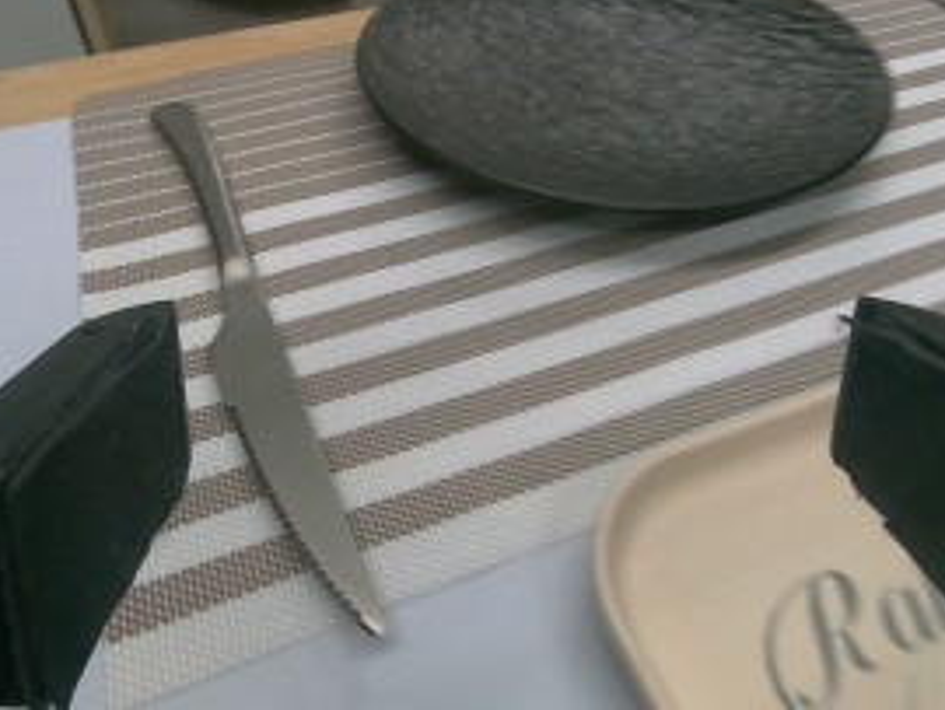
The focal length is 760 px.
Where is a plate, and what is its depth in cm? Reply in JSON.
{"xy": [624, 71], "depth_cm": 32.0}
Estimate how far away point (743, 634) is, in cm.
16.2
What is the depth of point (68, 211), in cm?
27.2
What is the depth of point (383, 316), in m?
0.232
